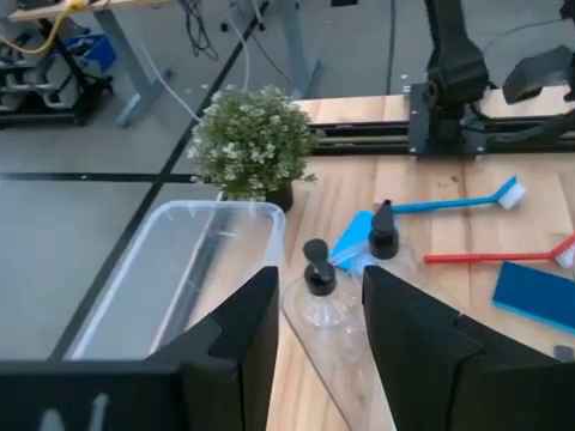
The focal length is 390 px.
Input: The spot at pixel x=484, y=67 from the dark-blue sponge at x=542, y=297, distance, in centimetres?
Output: 33.0 cm.
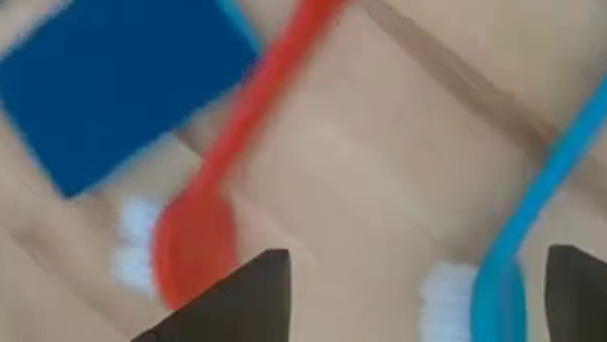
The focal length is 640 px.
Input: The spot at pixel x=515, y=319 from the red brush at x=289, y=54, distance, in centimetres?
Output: 12.0 cm.
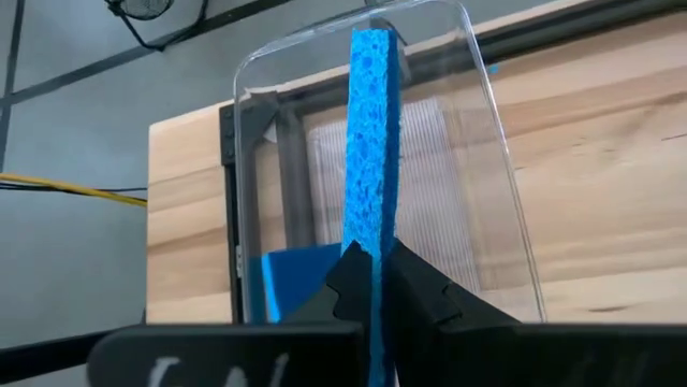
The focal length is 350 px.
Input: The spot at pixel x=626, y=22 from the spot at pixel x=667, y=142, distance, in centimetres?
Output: 9.9 cm.
